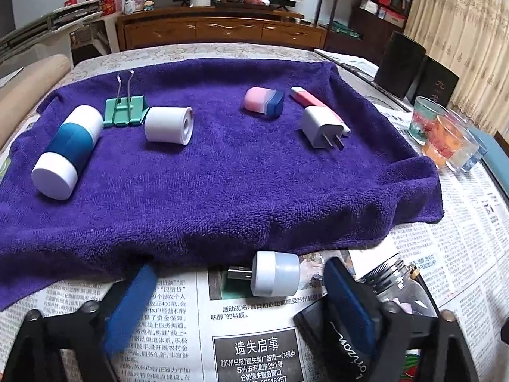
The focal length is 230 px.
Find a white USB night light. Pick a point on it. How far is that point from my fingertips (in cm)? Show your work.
Where the fingertips would meet: at (239, 257), depth ≈ 13.1 cm
White USB night light: at (274, 274), depth ≈ 9.7 cm
Forward = object depth − fingertip depth = 9.7 − 13.1 = -3.4 cm
Right of the fingertips ≈ 1.5 cm
Down from the fingertips ≈ -0.1 cm
Distance = √(forward² + right² + down²) = √((-3.4)² + 1.5² + (-0.1)²) = 3.7 cm
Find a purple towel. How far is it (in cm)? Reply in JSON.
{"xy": [207, 191], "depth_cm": 14.4}
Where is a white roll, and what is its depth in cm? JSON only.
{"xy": [169, 124], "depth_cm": 15.1}
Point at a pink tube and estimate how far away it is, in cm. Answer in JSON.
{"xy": [307, 98], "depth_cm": 21.8}
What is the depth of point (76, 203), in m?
0.13
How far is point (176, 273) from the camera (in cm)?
11.4
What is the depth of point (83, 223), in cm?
11.9
